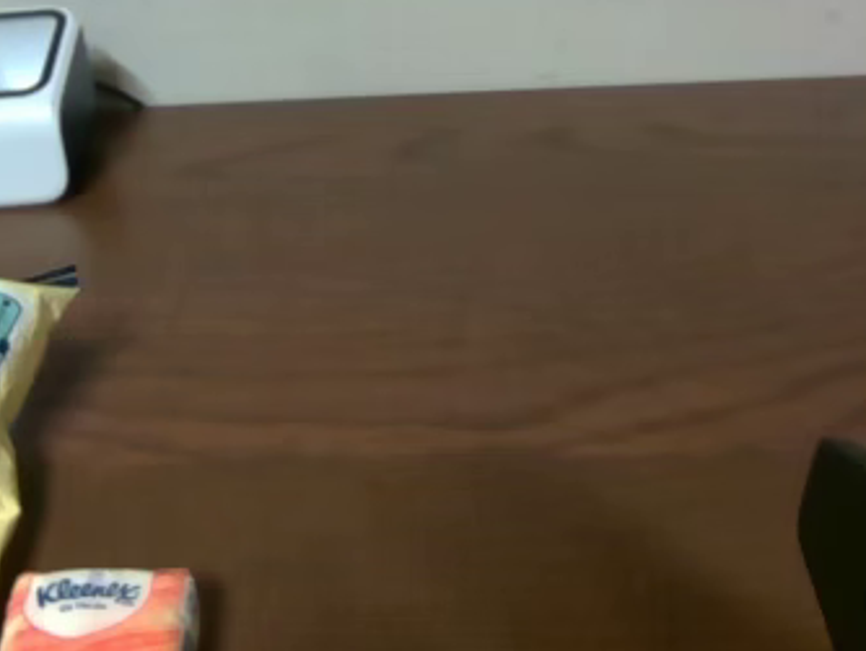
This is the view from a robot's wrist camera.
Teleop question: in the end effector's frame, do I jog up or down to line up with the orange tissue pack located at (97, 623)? down
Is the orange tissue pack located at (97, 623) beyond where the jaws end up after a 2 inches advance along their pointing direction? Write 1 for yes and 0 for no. 1
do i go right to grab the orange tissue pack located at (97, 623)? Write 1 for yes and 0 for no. 0
